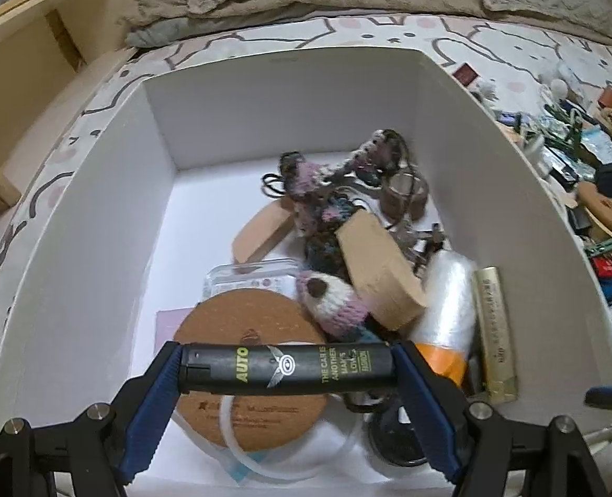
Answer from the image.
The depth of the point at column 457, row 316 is 17.1 centimetres.
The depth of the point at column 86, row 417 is 6.1 centimetres.
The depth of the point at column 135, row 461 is 5.9 centimetres.
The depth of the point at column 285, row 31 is 57.8 centimetres.
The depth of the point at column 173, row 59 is 56.2 centimetres.
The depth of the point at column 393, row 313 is 16.7 centimetres.
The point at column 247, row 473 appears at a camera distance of 15.4 centimetres.
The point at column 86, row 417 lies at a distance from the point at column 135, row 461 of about 1.8 centimetres.
